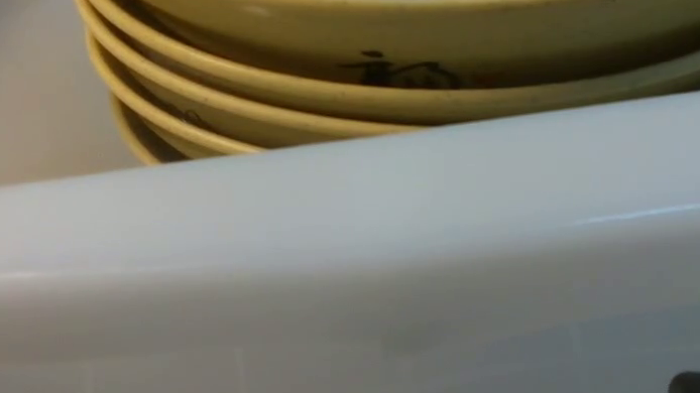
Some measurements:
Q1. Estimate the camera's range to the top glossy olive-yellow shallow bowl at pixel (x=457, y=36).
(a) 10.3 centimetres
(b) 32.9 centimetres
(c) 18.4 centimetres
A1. c

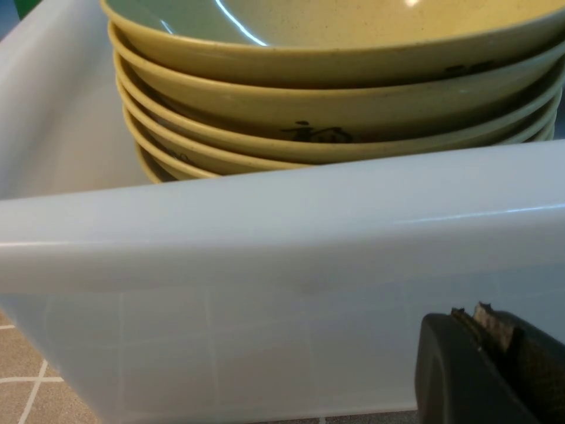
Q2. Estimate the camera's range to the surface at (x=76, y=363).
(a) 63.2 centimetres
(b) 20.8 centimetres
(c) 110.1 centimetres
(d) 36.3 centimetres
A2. b

